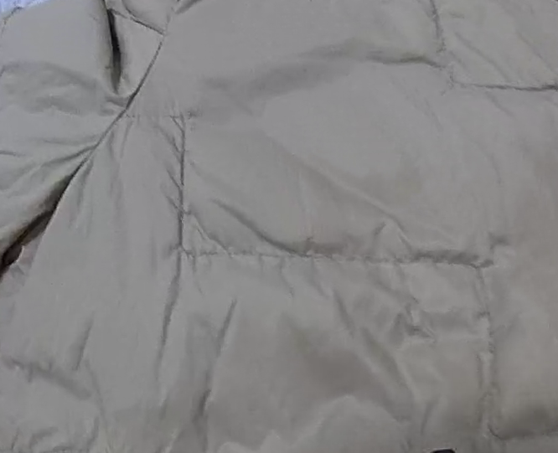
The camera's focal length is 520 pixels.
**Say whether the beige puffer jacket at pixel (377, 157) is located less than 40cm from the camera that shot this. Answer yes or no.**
yes

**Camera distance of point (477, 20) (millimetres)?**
approx. 188mm

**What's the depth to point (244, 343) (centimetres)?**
approx. 16.0cm

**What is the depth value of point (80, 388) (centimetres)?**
approx. 16.6cm

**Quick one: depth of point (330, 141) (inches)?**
approx. 7.0in

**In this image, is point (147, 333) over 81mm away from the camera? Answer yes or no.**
yes

